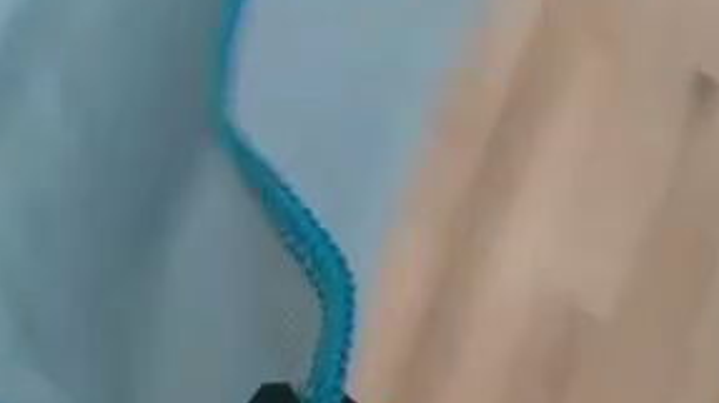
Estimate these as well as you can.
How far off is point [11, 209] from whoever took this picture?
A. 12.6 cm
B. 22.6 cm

B

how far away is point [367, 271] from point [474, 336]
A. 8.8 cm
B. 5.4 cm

B

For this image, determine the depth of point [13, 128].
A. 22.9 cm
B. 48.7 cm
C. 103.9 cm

A

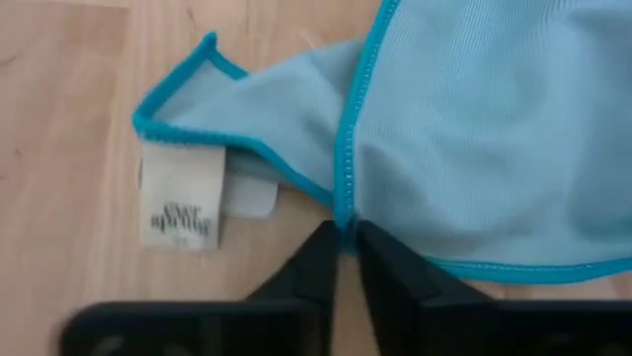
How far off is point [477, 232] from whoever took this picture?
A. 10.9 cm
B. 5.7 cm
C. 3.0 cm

A

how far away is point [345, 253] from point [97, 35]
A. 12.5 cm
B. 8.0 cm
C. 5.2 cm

A

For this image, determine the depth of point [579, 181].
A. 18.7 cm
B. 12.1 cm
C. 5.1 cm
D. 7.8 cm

B

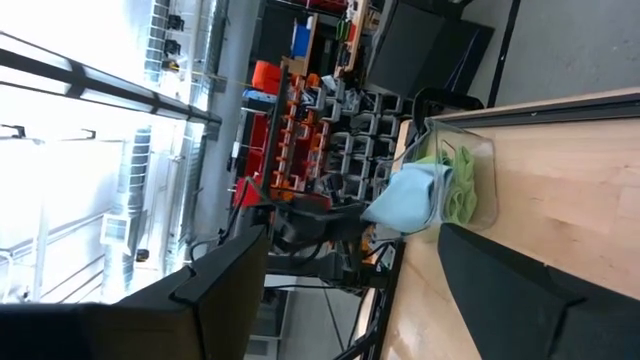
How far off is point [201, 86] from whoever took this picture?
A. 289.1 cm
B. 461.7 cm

B

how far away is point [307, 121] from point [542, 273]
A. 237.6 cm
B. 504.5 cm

A

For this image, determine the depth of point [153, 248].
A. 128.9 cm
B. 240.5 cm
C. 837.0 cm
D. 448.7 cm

D

